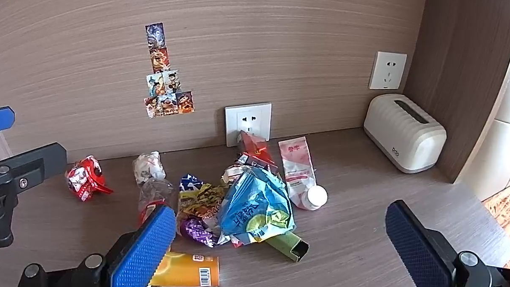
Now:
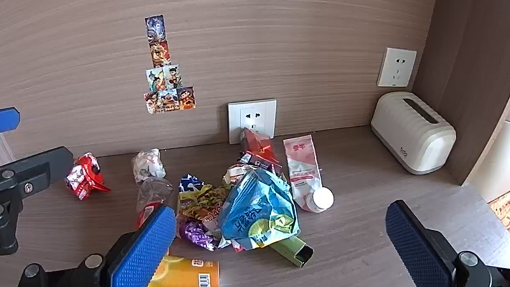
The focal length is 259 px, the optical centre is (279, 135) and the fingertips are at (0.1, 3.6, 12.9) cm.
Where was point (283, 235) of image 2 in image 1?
[279, 230]
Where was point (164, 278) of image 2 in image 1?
[166, 273]
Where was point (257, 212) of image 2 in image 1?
[254, 208]
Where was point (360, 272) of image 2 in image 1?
[355, 267]
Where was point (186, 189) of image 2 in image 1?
[186, 189]
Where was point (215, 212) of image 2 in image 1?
[214, 210]
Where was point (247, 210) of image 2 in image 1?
[245, 206]
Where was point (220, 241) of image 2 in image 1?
[219, 237]
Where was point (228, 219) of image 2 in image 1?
[227, 215]
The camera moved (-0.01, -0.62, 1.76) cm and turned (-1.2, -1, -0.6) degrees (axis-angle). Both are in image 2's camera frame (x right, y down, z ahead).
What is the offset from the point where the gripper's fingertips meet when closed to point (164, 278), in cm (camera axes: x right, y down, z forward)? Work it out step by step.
In image 1: (166, 273)
Lens distortion: too large to triangulate
Depth ≈ 22.6 cm
Right of the camera ≈ -12.2 cm
Down from the camera ≈ 15.3 cm
From the fingertips = (right, down, depth) − fingertips = (-12.2, 15.3, 22.6) − (0.1, 3.6, 12.9) = (-12.3, 11.7, 9.7) cm
Between the fingers? no
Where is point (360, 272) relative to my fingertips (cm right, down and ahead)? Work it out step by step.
In image 1: (355, 267)
Lens distortion: too large to triangulate
Depth ≈ 28.8 cm
Right of the camera ≈ 10.5 cm
Down from the camera ≈ 17.7 cm
From the fingertips = (right, down, depth) − fingertips = (10.5, 17.7, 28.8) − (0.1, 3.6, 12.9) = (10.4, 14.1, 15.9) cm
Between the fingers? no
